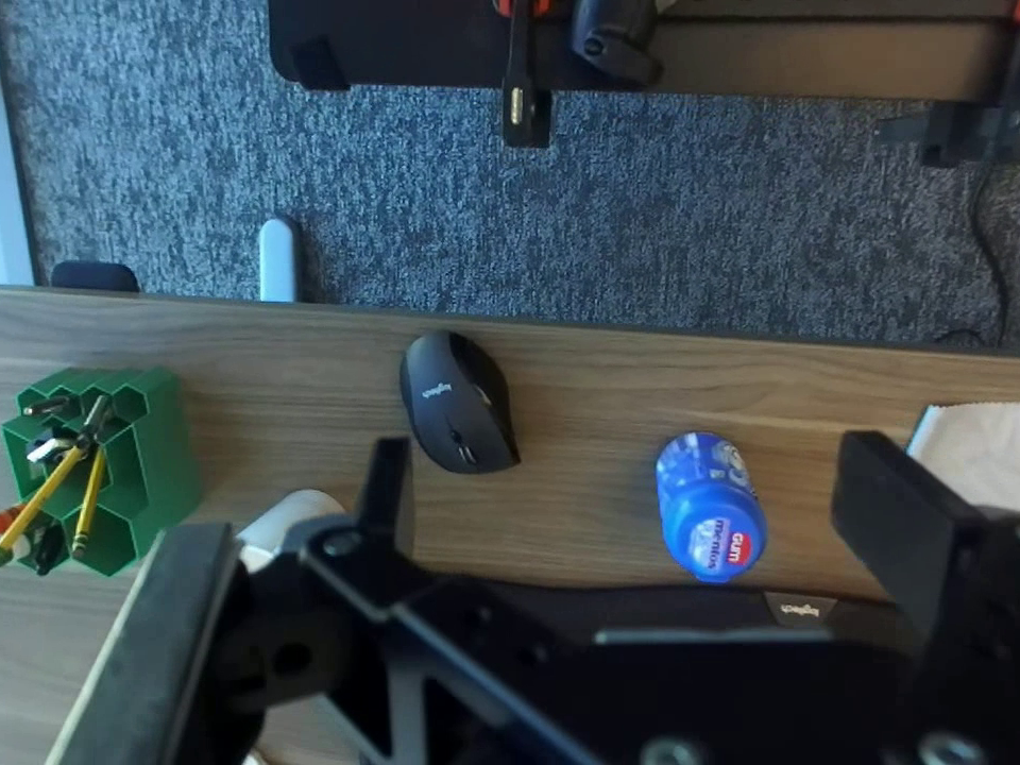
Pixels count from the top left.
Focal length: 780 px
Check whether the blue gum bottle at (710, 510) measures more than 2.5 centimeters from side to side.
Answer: yes
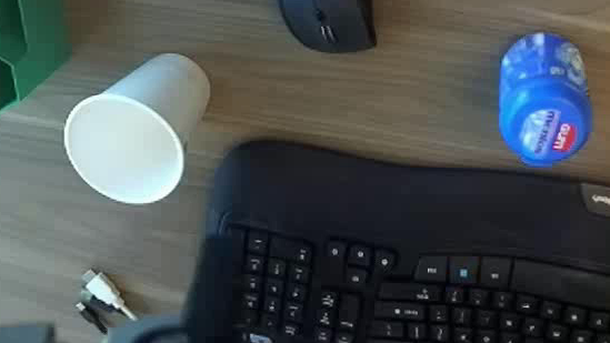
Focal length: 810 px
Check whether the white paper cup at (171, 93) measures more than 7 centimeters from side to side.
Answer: yes
